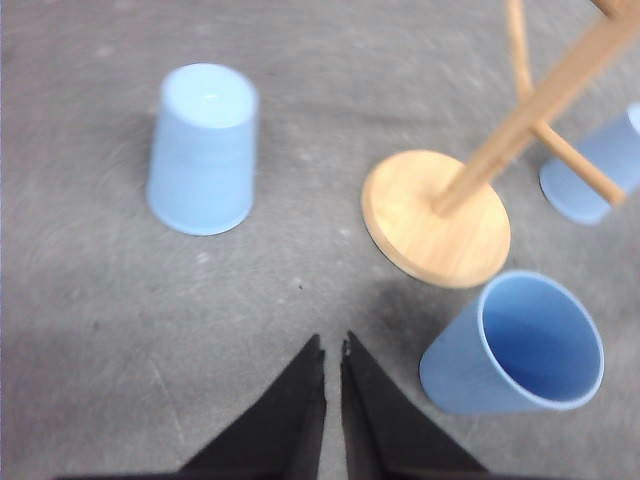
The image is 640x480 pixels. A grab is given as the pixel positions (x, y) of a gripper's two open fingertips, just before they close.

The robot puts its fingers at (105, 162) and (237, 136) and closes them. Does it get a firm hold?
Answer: No

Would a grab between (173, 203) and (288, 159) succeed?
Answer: No

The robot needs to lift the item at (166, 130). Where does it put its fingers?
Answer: [[140, 127], [268, 144]]

